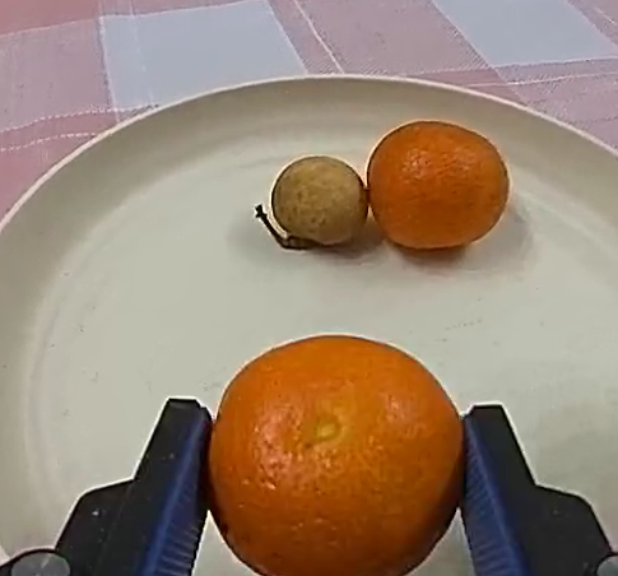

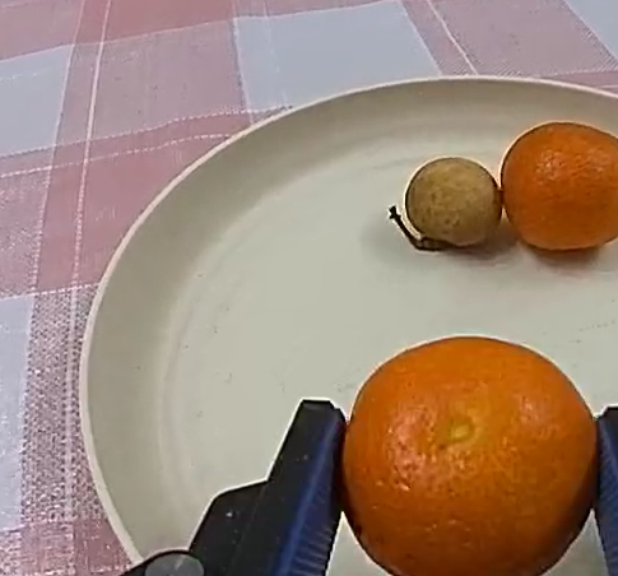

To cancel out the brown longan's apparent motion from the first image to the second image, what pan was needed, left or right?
Right
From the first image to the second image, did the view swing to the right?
No
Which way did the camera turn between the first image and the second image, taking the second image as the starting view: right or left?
Right
